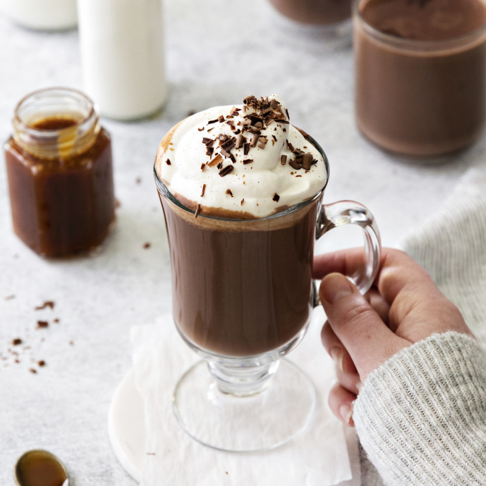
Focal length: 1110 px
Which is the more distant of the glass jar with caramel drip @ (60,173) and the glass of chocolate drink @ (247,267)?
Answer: the glass jar with caramel drip
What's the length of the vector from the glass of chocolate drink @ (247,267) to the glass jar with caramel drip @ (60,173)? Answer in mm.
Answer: about 178 millimeters
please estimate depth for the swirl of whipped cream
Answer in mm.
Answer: about 470 millimeters
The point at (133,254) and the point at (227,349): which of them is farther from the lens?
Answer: the point at (133,254)
